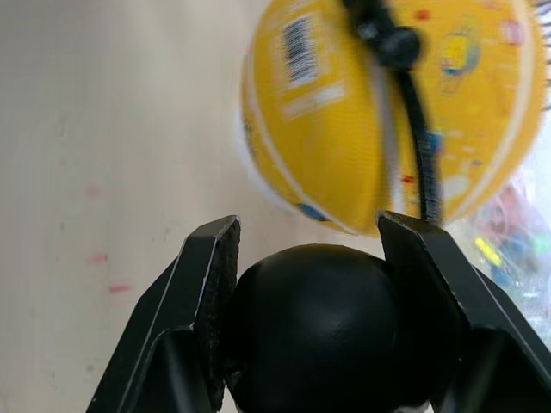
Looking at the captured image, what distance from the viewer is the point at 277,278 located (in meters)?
0.077

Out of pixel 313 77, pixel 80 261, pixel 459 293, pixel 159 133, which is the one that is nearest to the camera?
pixel 459 293

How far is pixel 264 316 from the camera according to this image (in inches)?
2.81

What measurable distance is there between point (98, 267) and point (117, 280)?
12mm

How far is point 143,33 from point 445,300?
247 millimetres

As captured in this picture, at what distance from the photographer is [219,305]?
7.5cm

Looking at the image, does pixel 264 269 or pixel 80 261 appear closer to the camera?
pixel 264 269

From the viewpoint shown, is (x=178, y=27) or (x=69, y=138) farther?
(x=178, y=27)

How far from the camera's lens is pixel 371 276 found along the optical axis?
0.253ft

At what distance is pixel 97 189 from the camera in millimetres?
187

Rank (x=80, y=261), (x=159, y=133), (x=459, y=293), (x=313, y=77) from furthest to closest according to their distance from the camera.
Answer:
(x=159, y=133) > (x=80, y=261) > (x=313, y=77) > (x=459, y=293)

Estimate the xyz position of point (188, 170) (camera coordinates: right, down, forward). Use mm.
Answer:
(-57, -22, 223)

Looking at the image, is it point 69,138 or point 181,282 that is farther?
point 69,138

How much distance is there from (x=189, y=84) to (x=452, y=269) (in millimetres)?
223

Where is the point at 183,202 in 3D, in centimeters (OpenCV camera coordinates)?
(-5.8, -0.1, 21.5)

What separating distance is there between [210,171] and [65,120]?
0.089 metres

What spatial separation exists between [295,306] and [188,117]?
194 mm

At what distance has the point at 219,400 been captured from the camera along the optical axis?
7.2 centimetres

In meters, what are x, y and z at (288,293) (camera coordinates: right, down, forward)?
(0.003, 0.019, 0.073)

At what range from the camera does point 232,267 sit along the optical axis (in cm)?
8.9

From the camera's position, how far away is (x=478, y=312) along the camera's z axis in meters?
0.057

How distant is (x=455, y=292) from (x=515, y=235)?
50.3 centimetres

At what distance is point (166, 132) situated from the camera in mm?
221
